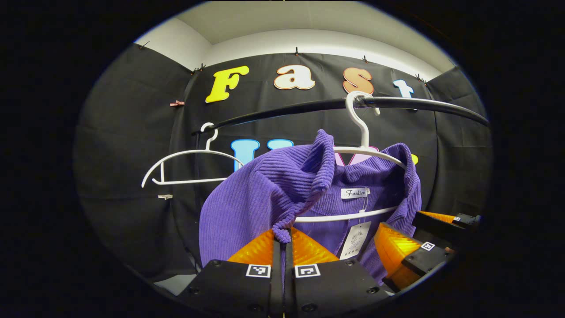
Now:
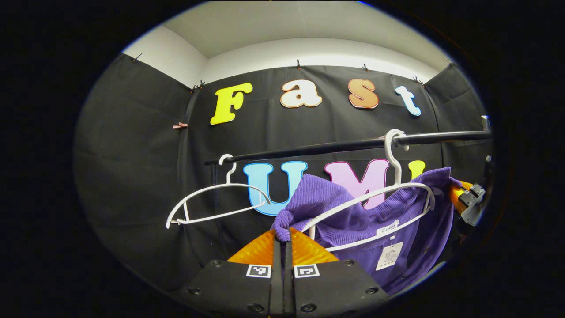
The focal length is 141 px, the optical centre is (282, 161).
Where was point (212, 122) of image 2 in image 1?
[207, 100]
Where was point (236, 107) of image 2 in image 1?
[231, 87]
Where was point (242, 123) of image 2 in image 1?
[235, 102]
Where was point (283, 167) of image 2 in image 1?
[269, 144]
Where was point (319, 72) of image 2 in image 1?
[316, 59]
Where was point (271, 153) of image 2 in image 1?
[244, 116]
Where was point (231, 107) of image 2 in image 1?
[226, 87]
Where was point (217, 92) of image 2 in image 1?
[215, 74]
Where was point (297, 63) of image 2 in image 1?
[296, 50]
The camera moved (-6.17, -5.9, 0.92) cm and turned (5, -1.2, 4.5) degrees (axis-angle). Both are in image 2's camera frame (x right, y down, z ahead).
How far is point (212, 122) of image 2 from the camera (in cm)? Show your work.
In image 1: (207, 100)
Lens distortion: too large to triangulate
Depth by eye: about 79.4 cm
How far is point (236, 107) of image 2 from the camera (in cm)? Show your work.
In image 1: (231, 87)
Lens distortion: too large to triangulate
Depth by eye: about 78.0 cm
